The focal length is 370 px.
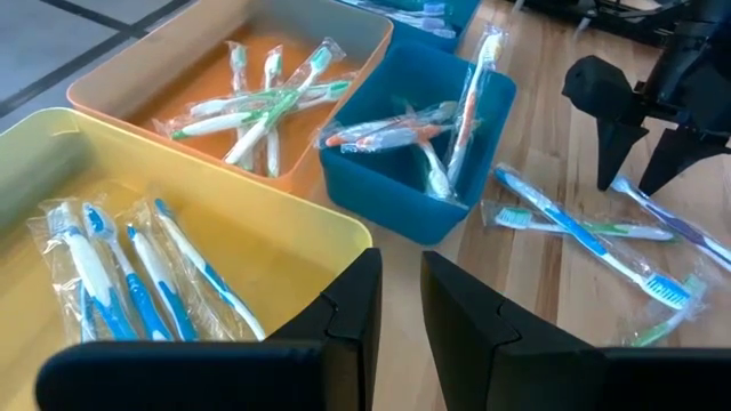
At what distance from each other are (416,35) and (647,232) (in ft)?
0.99

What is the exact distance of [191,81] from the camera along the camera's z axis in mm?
382

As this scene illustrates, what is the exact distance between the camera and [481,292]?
0.08 m

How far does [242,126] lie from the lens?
33.9 centimetres

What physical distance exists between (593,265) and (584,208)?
0.07 metres

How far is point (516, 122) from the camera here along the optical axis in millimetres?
431

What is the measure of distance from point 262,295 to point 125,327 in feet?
0.28

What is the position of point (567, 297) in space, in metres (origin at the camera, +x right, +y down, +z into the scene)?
(0.165, 0.073, 0.303)

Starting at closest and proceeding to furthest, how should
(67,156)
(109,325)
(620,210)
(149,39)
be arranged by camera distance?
(109,325) → (67,156) → (149,39) → (620,210)

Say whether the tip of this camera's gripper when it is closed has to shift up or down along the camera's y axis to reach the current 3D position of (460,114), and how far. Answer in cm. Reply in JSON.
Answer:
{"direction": "up", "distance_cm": 10.8}

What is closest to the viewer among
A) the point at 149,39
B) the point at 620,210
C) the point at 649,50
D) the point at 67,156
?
the point at 67,156

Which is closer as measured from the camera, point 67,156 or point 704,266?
point 67,156

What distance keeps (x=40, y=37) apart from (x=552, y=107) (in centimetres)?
229.6

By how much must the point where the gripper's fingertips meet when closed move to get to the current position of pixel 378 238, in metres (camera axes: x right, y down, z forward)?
(-0.001, 0.006, 0.203)

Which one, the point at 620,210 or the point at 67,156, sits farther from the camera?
the point at 620,210

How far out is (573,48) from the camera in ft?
1.82

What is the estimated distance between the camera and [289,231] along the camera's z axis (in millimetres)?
271

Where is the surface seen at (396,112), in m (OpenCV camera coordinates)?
(0.032, -0.105, 0.402)

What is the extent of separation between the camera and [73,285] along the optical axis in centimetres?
23.6

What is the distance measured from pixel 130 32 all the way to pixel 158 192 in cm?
206.0

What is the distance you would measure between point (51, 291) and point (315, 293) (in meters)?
0.18

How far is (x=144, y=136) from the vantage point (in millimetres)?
262

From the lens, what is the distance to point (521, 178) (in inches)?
14.31

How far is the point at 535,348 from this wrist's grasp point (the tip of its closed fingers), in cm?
5.6

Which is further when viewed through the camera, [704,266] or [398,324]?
[704,266]

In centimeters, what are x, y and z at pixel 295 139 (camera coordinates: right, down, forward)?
(-7.0, -6.7, 36.0)

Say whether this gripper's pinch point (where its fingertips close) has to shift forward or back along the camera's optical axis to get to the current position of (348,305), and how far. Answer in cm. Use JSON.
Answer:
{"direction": "back", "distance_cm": 3.8}
